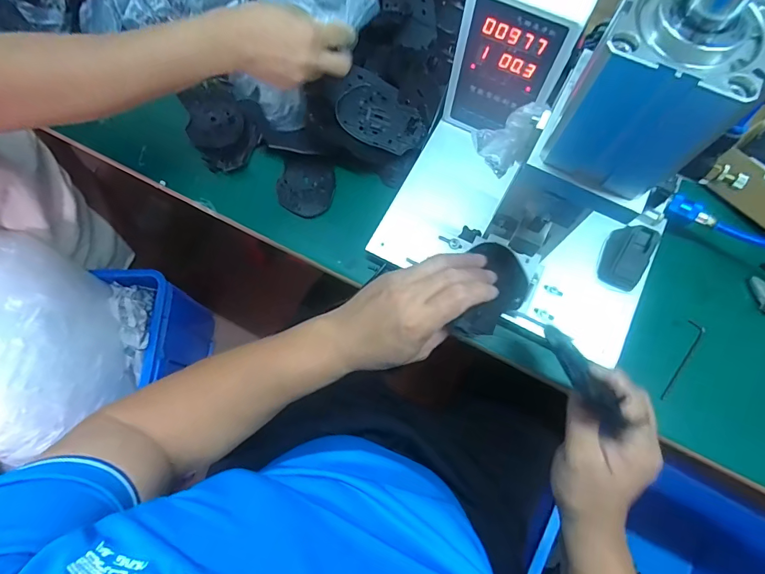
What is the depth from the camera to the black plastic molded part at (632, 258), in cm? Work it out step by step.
Opposite edges: (641, 225), (611, 286)
True size across the view ~ 7.5 cm
Apparent size = sqrt((641 - 611)**2 + (286 - 225)**2) = 68 px
Focal length ~ 410 px
Distance = focal length * true size / apparent size = 410 * 7.5 / 68 = 45.2 cm
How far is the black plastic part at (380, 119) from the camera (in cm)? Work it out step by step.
Opposite edges: (341, 96), (420, 145)
True size across the view ~ 11.7 cm
Apparent size = sqrt((420 - 341)**2 + (145 - 96)**2) = 93 px
Distance = focal length * true size / apparent size = 410 * 11.7 / 93 = 51.6 cm
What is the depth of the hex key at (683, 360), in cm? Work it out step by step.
Opposite edges: (693, 320), (664, 399)
True size across the view ~ 9.6 cm
Apparent size = sqrt((693 - 664)**2 + (399 - 320)**2) = 84 px
Distance = focal length * true size / apparent size = 410 * 9.6 / 84 = 46.9 cm
